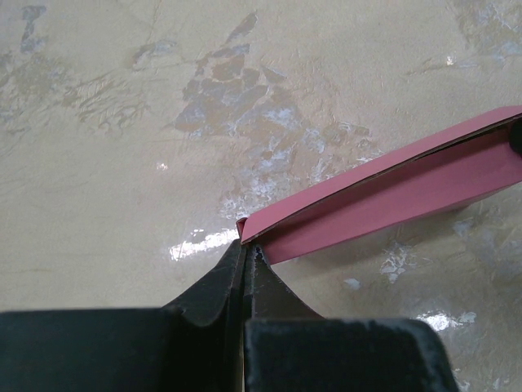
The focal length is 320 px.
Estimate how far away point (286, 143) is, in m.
0.239
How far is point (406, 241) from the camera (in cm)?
20.7
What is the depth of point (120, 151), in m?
0.275
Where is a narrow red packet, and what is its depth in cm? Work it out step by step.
Position in the image: (462, 163)
Edge pixels: (376, 159), (401, 221)
Size in the image = sqrt((401 - 376)^2 + (221 - 159)^2) = 67 px
Physical size: about 2.8 cm
Distance = focal length * physical size / size in the image = 320 * 2.8 / 67 = 13.4 cm
